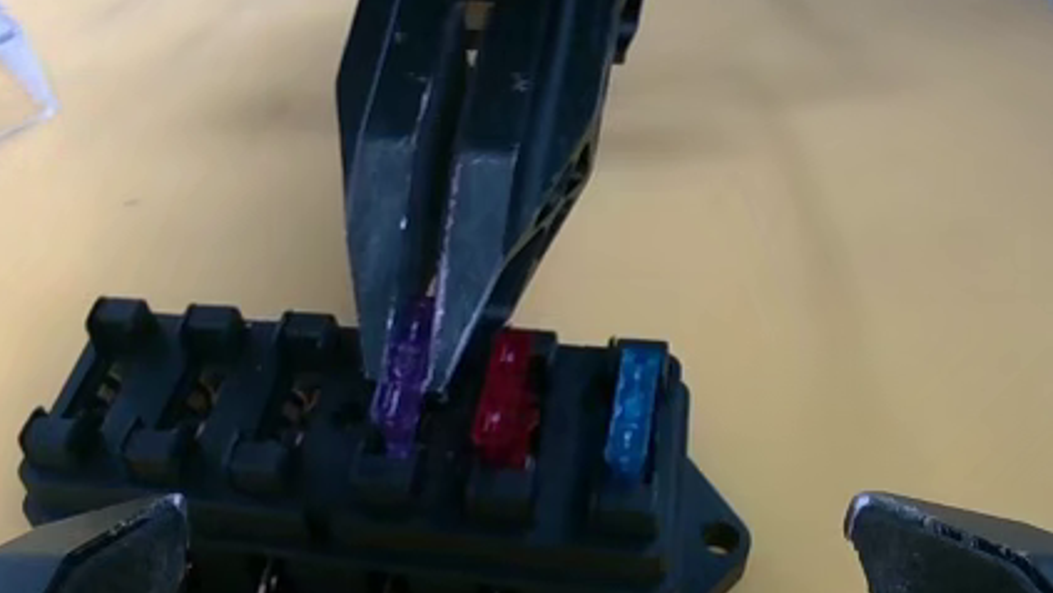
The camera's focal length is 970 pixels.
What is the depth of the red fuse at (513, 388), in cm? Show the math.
Real size ≈ 1.9 cm
Edges: (494, 467), (528, 331)
Size in the image = √((528 − 494)² + (467 − 331)²) = 140 px
Depth = focal length × real size ÷ size in the image = 970 × 1.9 ÷ 140 = 13.2 cm
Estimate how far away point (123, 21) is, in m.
0.26
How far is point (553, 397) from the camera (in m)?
0.13
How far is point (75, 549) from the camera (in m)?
0.08
